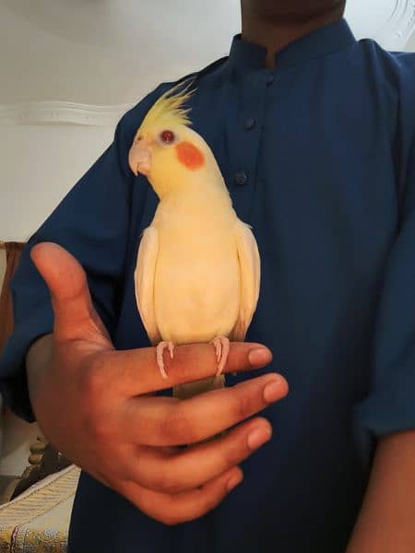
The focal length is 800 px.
the cockatiel near (189, 243) depth from viewpoint: 0.426m.
width of the cockatiel near (189, 243): 0.062m.
